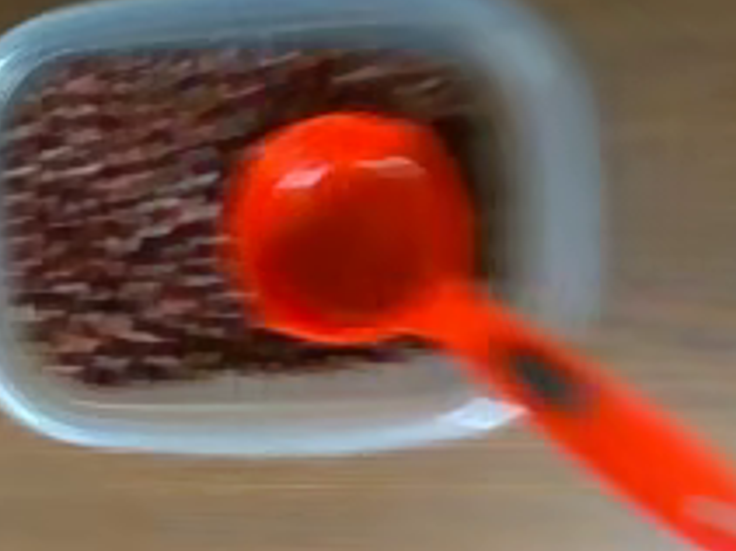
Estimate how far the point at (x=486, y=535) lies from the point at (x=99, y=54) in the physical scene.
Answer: In the real scene, the point at (x=99, y=54) and the point at (x=486, y=535) are separated by 19.0 centimeters, point to point.
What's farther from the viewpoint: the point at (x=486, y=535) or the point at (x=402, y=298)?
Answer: From the camera's viewpoint, the farther of the point at (x=486, y=535) and the point at (x=402, y=298) is the point at (x=486, y=535).
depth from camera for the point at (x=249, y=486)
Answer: The z-distance from the camera to the point at (x=249, y=486) is 36.7 centimeters.
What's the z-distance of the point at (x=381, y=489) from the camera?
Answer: In this image, the depth of the point at (x=381, y=489) is roughly 36.7 centimeters.
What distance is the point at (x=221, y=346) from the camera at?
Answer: In this image, the depth of the point at (x=221, y=346) is roughly 31.4 centimeters.
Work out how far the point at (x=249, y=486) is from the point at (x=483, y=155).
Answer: Straight-line distance, the point at (x=249, y=486) to the point at (x=483, y=155): 13.0 centimeters.
